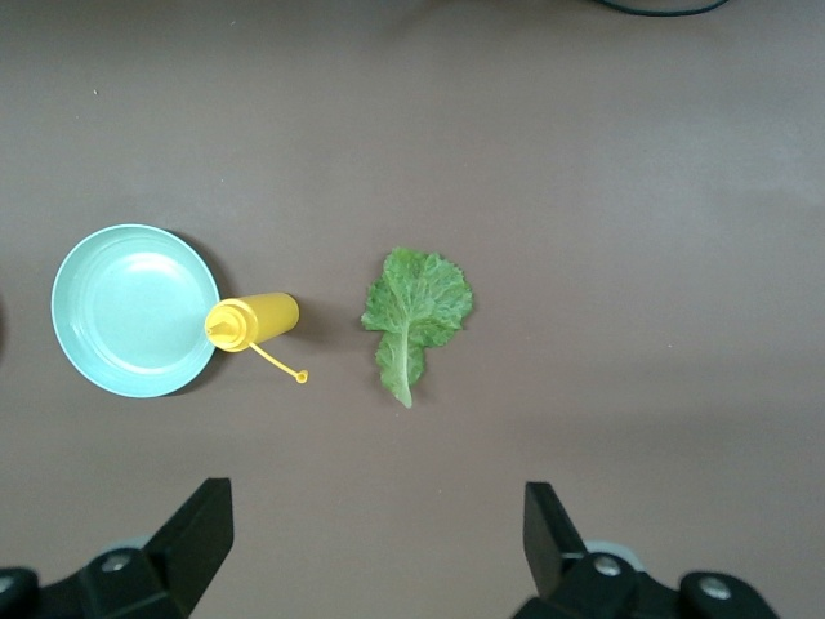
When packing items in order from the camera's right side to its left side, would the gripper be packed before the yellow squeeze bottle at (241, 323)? Yes.
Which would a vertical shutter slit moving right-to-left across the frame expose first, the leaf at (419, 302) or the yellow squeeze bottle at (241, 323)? The leaf.
